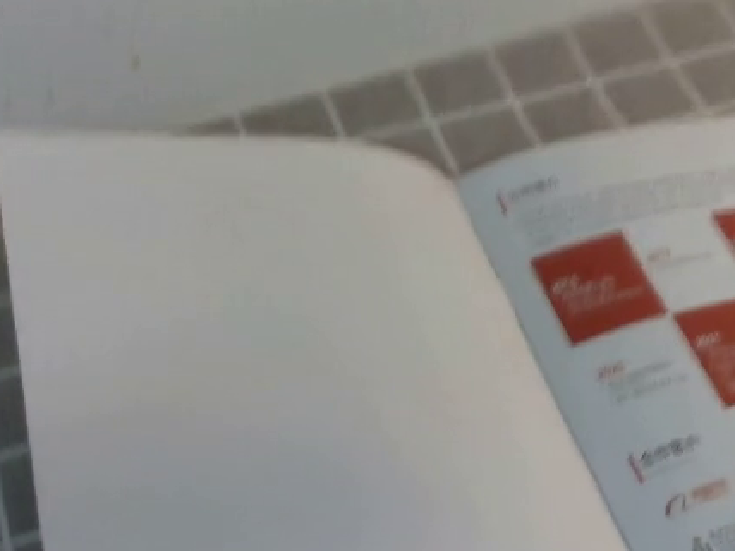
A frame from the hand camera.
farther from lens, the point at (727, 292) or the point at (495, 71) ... The point at (495, 71).
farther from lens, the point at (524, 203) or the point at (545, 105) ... The point at (545, 105).
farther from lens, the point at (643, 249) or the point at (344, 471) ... The point at (643, 249).
